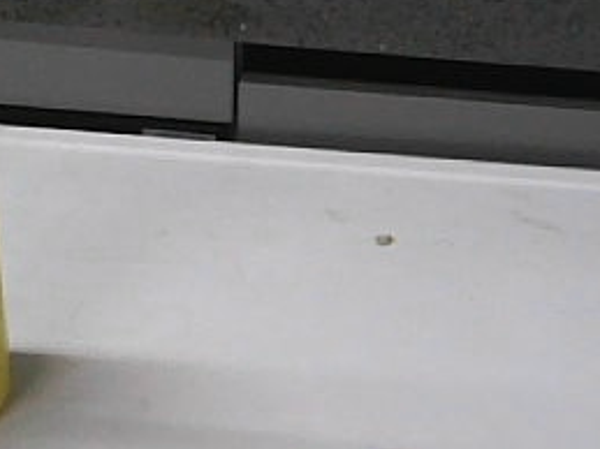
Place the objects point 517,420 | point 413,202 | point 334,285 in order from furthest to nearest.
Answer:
point 413,202
point 334,285
point 517,420

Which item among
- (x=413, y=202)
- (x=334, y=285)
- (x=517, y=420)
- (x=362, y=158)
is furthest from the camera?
(x=362, y=158)

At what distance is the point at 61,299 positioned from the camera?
18.22 inches

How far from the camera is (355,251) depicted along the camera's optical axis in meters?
0.503

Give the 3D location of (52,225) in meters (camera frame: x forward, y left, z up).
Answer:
(0.516, 0.110, -0.001)

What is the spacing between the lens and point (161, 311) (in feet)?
1.498

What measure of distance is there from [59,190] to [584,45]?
10.25 inches

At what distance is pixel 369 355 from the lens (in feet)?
1.427

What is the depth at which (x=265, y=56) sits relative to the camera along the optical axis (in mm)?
599

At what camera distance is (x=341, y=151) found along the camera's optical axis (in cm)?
60.1

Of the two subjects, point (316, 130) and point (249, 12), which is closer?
point (249, 12)

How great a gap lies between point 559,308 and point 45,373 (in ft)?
0.675

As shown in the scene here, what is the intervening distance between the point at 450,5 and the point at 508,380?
0.666 ft

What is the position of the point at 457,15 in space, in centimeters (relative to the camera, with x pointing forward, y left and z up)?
(54.4, -7.6, 10.0)

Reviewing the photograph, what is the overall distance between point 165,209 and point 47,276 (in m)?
0.074

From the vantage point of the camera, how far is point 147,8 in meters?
0.562

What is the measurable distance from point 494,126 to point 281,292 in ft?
0.584

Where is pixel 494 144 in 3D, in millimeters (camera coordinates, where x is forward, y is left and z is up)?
(593, -102, 42)

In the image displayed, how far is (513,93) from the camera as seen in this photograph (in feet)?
1.962

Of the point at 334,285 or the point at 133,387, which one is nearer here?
the point at 133,387

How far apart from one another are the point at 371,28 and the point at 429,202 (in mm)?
89

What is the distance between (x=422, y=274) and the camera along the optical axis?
487 millimetres
